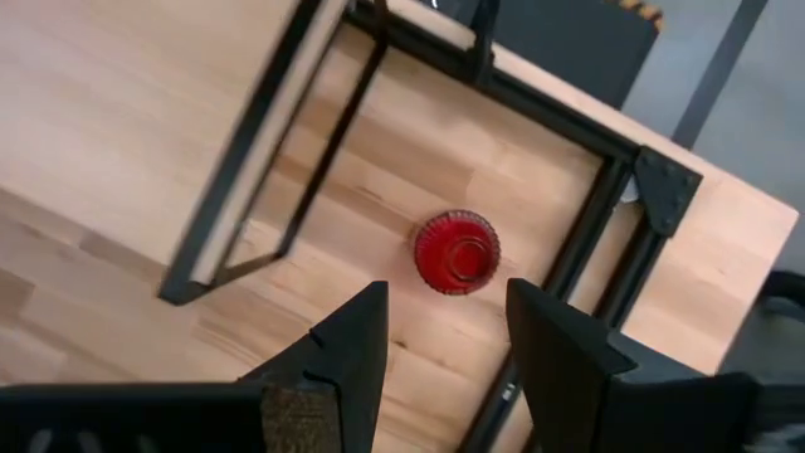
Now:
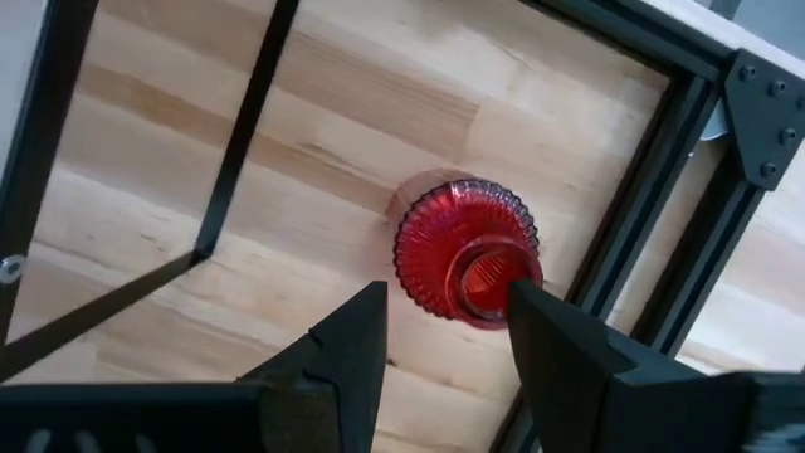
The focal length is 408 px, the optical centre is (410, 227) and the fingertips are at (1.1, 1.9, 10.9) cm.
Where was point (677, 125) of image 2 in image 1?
[605, 190]
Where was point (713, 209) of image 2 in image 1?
[633, 249]
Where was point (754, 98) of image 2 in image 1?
[654, 177]
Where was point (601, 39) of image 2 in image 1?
[555, 133]
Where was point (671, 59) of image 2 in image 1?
[600, 148]
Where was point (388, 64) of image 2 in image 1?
[415, 140]
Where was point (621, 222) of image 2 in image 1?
[568, 254]
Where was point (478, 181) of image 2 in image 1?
[466, 212]
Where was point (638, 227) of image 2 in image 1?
[578, 257]
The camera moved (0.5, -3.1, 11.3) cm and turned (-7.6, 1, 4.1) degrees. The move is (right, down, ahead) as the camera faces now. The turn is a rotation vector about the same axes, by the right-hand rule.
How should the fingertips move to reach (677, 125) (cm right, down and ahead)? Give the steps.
Same point in image 1: (605, 190)
Lens distortion: small
Corrected for the turn = (605, 190) rotated by (7.6, -1, -4.1) degrees = (596, 121)
Shift in x = 596 - 677 = -81 px
Pixels from centre = 596 - 410 = 186 px
Depth = (focal length * move right - pixels from centre * move ahead) / shift = (408 * 0.5 - 186 * 11.3) / (-81) = (204 - 2101.8) / (-81) = -1897.8 / (-81) = 23.4 cm
Right of the camera ~ 15.5 cm
Down from the camera ~ -5.9 cm
Offset = (right, down, depth) - fingertips = (15.5, -5.9, 23.4) - (1.1, 1.9, 10.9) = (14.4, -7.8, 12.5) cm
Would the fingertips close on that exact spot? no
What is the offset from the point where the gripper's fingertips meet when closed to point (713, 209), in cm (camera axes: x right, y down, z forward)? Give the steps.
Same point in image 1: (633, 249)
Lens distortion: small
Corrected for the turn = (633, 249) rotated by (7.6, -1, -4.1) degrees = (624, 179)
Shift in x = 624 - 713 = -89 px
Pixels from centre = 624 - 410 = 214 px
Depth = (focal length * move right - pixels from centre * move ahead) / shift = (408 * 0.5 - 214 * 11.3) / (-89) = (204 - 2418.2) / (-89) = -2214.2 / (-89) = 24.9 cm
Right of the camera ~ 18.8 cm
Down from the camera ~ -1.1 cm
Offset = (right, down, depth) - fingertips = (18.8, -1.1, 24.9) - (1.1, 1.9, 10.9) = (17.7, -3.0, 14.0) cm
Would the fingertips close on that exact spot? no
